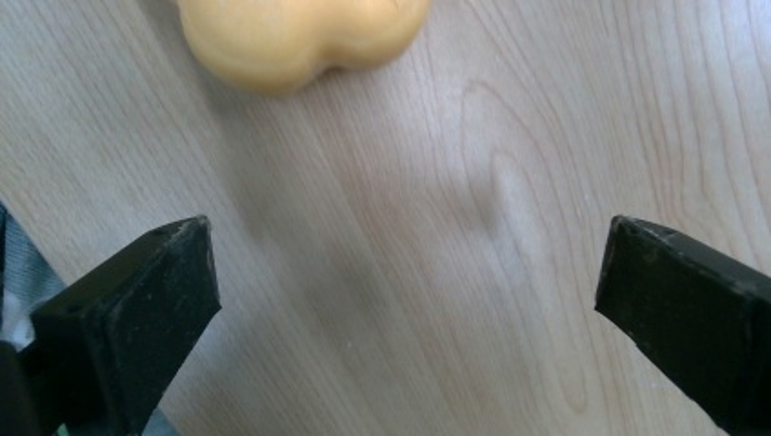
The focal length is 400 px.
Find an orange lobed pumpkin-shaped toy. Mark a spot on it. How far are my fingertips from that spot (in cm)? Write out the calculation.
Where the fingertips would meet: at (416, 240), depth ≈ 11.2 cm
Orange lobed pumpkin-shaped toy: at (300, 37), depth ≈ 7.7 cm
Forward = object depth − fingertip depth = 7.7 − 11.2 = -3.5 cm
Right of the fingertips ≈ -2.5 cm
Down from the fingertips ≈ -4.2 cm
Straight-line distance = √(forward² + right² + down²) = √((-3.5)² + (-2.5)² + (-4.2)²) = 6.0 cm
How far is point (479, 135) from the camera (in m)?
0.119
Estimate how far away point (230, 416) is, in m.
0.127
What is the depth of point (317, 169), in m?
0.115
